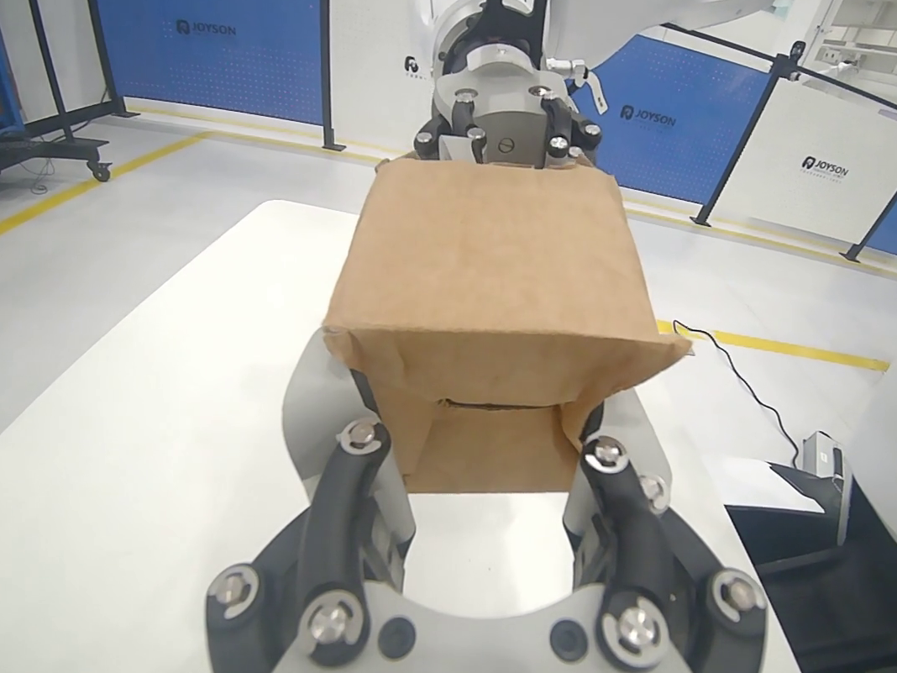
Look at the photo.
<question>To grasp the carton seen at (488, 275), what opening width is needed, in cm? Digits only.</question>
<answer>7.7</answer>
<question>How far from the camera would you say the carton seen at (488, 275) is, in cm? Digits only.</question>
<answer>10.0</answer>
